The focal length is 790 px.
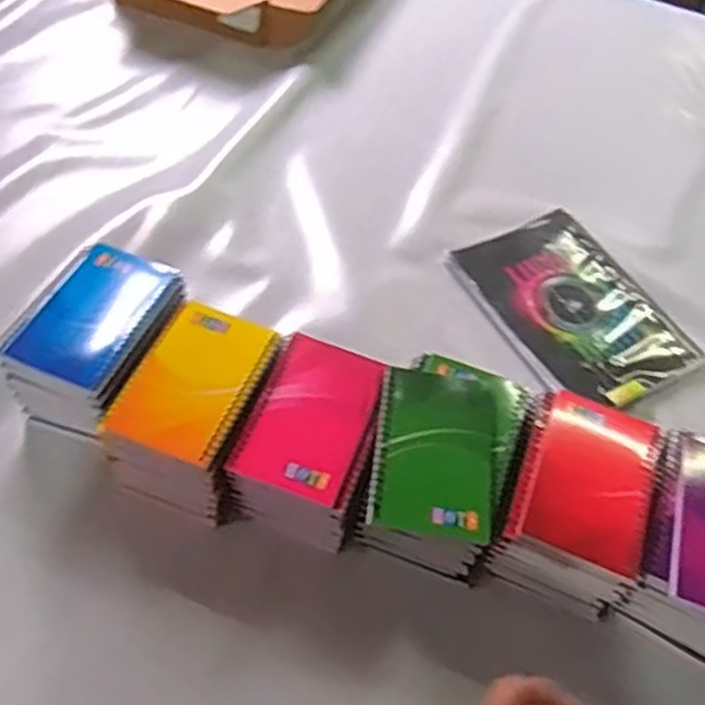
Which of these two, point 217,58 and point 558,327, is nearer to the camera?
point 558,327

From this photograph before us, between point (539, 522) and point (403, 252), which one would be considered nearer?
point (539, 522)

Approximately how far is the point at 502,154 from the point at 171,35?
1.477 ft

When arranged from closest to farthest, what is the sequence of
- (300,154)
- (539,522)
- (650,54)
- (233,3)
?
1. (539,522)
2. (300,154)
3. (233,3)
4. (650,54)

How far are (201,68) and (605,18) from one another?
1.796 feet

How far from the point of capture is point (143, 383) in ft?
1.91

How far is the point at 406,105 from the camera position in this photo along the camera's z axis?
92.3cm

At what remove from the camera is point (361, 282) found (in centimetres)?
77.3

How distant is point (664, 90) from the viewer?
1.01 meters

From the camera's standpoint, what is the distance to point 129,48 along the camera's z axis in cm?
95.7

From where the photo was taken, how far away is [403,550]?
606 millimetres

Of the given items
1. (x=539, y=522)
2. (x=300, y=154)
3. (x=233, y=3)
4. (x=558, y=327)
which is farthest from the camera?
(x=233, y=3)

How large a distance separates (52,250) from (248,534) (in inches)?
13.22

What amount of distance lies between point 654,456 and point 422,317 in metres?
0.25

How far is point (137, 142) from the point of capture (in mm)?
829

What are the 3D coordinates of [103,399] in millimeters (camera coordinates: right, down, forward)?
(-184, 33, 582)

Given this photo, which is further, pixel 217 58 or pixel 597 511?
pixel 217 58

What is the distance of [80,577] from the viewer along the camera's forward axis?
572 millimetres

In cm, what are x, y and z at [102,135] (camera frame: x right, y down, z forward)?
(-27.1, -23.5, 83.4)

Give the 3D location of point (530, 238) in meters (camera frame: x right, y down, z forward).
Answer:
(0.183, -0.120, 0.817)

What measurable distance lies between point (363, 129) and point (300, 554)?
0.50 metres

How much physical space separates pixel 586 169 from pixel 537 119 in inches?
3.65

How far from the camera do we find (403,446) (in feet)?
1.86
